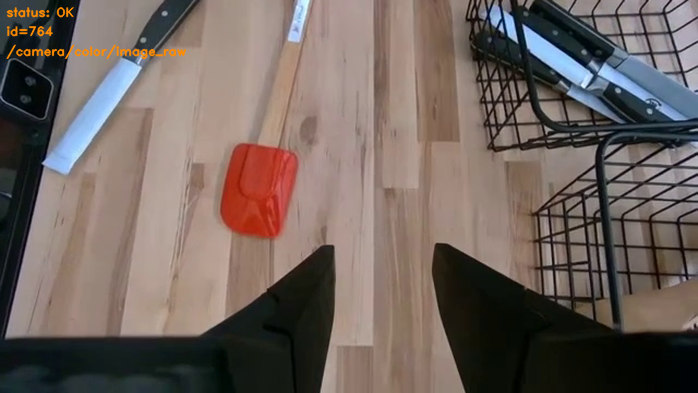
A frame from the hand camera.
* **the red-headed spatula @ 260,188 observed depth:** 325 mm.
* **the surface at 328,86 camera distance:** 366 mm.
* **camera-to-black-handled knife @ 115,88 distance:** 340 mm.
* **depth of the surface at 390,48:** 379 mm.
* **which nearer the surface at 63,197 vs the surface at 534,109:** The surface at 534,109.
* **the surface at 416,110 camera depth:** 364 mm.
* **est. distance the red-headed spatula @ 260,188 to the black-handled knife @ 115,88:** 176 mm.
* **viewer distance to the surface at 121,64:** 345 mm.
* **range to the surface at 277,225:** 323 mm.
